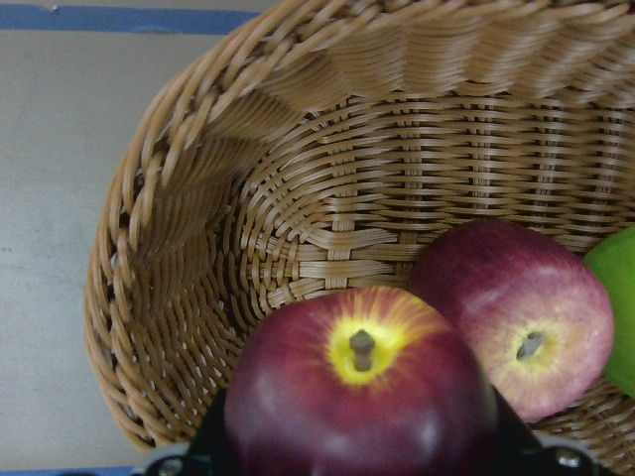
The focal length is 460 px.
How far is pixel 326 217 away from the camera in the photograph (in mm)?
219

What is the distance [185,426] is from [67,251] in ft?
0.329

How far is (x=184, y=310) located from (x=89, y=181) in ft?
0.241

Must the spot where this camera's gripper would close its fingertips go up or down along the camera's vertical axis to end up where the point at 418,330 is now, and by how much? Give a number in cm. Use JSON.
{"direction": "up", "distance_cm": 3.0}

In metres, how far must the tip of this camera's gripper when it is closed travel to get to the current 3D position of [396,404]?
0.045

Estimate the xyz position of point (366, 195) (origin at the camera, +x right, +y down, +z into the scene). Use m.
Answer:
(0.022, -0.020, 0.217)

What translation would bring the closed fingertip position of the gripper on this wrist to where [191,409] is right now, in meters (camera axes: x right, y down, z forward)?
(-0.066, 0.015, 0.036)

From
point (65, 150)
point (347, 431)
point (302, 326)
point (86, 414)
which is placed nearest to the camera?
point (347, 431)

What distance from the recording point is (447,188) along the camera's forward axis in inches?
8.72

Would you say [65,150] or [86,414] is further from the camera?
[86,414]

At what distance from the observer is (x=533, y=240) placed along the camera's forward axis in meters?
0.190

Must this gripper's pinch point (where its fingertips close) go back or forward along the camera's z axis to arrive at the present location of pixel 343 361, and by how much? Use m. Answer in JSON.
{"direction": "back", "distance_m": 0.029}

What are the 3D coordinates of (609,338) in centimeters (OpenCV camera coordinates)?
(11.6, 4.0, 18.4)

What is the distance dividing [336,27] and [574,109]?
0.140 m

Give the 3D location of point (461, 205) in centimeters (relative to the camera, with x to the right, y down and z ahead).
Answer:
(7.0, -1.6, 22.7)

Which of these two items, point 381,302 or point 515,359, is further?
point 515,359

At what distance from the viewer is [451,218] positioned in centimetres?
22.6

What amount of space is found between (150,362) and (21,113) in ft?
0.400

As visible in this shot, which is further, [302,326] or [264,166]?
[264,166]

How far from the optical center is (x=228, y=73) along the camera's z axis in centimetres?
14.4

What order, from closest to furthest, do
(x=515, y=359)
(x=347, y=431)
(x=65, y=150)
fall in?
1. (x=347, y=431)
2. (x=515, y=359)
3. (x=65, y=150)

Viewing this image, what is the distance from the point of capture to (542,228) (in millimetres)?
231

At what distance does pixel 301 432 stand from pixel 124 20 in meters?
0.177

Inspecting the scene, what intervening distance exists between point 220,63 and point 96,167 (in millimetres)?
99

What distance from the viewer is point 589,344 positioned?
181 mm

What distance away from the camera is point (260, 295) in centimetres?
22.8

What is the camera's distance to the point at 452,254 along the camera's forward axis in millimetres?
197
